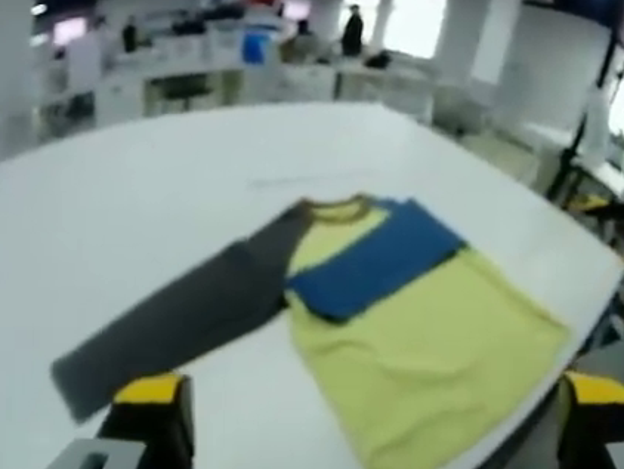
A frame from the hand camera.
Operator: the depth at the grey sleeve at x=184, y=323? (Unit: cm) Answer in a sentence.
Robot: Judging by eye, the grey sleeve at x=184, y=323 is 33.7 centimetres from the camera.
Operator: how far is it point x=240, y=450 to point x=158, y=267
(Unit: cm) Answer in a sentence.
Robot: From point x=240, y=450 to point x=158, y=267 it is 27.1 centimetres.
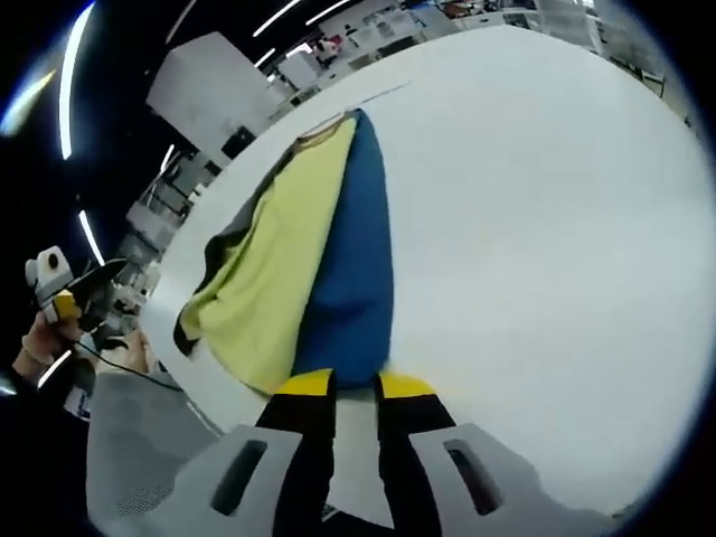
Operator: the depth at the white table at x=537, y=224? (Unit: cm) Answer in a sentence.
Robot: Judging by eye, the white table at x=537, y=224 is 10.8 centimetres from the camera.
Operator: how far is it point x=396, y=121 to the white table at x=537, y=224
(Unit: cm) Answer in a sentence.
Robot: From point x=396, y=121 to the white table at x=537, y=224 it is 24.0 centimetres.
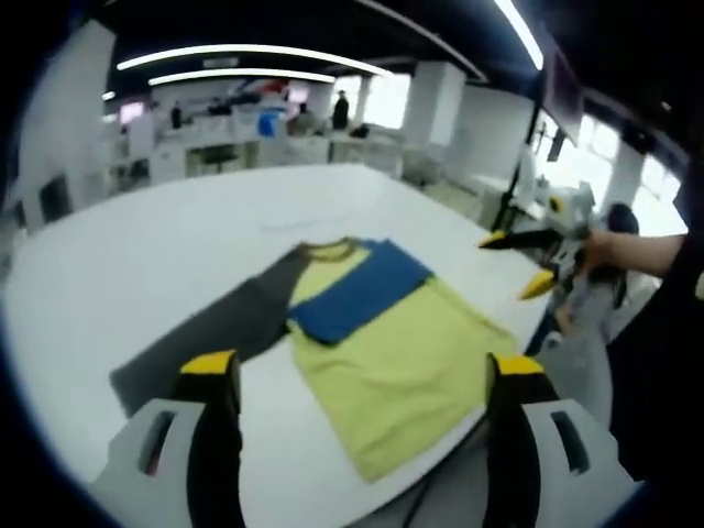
Operator: the depth at the white table at x=165, y=242? (Unit: cm) Answer in a sentence.
Robot: Judging by eye, the white table at x=165, y=242 is 42.3 centimetres from the camera.
Operator: how far is it point x=394, y=75 to point x=277, y=414
(Unit: cm) Answer in a sentence.
Robot: From point x=394, y=75 to point x=277, y=414 it is 607.7 centimetres.
